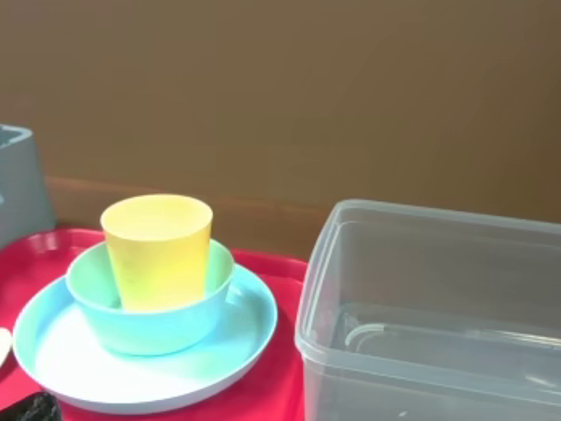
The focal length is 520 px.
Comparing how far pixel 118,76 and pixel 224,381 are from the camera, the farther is pixel 118,76.
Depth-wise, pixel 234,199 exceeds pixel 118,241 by 12 in.
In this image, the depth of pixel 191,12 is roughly 22 in.
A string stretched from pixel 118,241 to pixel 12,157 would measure 8 in.
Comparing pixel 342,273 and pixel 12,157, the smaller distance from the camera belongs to pixel 342,273.
